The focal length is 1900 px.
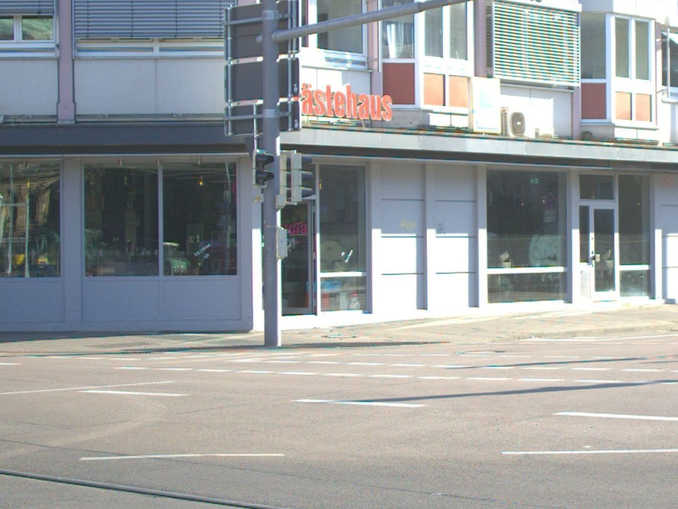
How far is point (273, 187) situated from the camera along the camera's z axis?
31427 millimetres

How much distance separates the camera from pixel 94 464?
1370cm

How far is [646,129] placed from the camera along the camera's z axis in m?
43.2

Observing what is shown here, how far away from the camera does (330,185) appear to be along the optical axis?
36354 millimetres

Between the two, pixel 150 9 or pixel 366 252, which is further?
pixel 366 252

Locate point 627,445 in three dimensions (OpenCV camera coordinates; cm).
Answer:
(218, 143, 1433)

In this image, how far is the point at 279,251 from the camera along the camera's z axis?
35.4 m

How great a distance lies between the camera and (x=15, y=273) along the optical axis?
138ft

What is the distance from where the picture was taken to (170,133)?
112 feet

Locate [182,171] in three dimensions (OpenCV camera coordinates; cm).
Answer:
(-289, -153, 3531)

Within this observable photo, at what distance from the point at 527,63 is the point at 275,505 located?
1167 inches

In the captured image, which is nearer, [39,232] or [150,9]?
[150,9]

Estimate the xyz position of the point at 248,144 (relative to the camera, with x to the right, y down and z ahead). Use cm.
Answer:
(-162, -194, 3416)

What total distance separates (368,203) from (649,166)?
281 inches

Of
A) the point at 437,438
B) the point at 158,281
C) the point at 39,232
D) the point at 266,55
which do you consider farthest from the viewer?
the point at 39,232

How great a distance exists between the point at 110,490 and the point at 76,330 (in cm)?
2313

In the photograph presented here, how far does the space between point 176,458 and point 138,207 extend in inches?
1047

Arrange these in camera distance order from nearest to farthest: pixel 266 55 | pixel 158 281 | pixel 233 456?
pixel 233 456
pixel 266 55
pixel 158 281

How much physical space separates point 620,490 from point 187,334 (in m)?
22.8

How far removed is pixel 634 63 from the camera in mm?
43067

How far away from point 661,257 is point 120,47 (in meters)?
16.1

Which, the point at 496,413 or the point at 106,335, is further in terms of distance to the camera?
the point at 106,335

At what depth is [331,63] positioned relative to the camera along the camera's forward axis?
36453 mm
